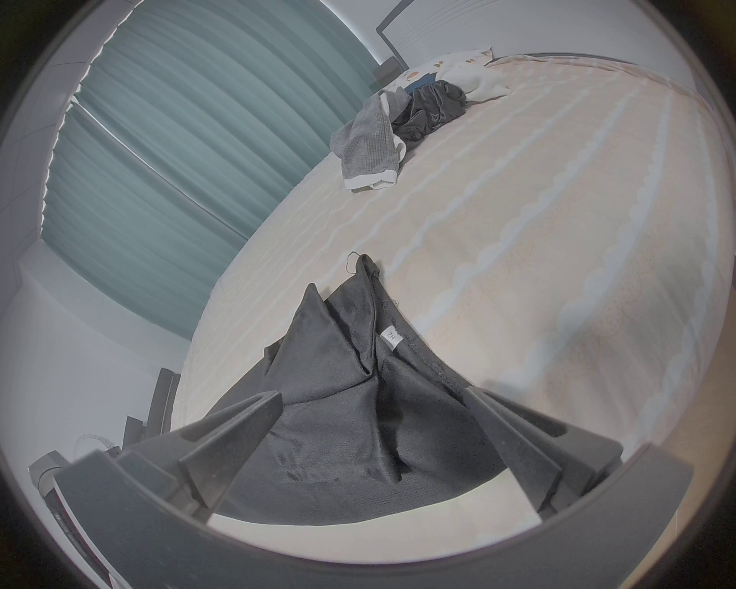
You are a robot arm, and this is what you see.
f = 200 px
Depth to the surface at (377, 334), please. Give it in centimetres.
About 16 cm from the camera.
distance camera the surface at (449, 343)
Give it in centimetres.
It's roughly 13 cm from the lens.
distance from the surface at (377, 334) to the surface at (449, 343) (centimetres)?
It's about 6 cm.
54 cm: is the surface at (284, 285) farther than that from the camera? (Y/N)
N
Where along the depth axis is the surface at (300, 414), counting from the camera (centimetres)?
Somewhere near 16 cm.
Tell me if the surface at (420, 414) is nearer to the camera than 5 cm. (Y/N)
N
